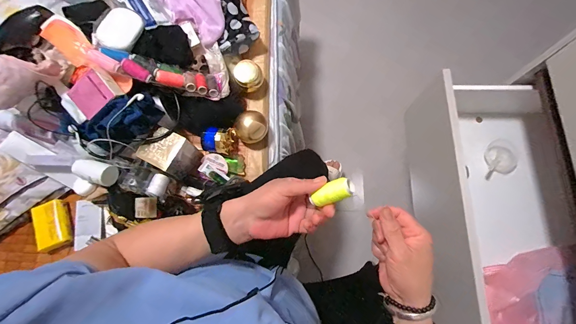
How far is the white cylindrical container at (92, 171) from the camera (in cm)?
56.8
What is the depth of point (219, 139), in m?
0.613
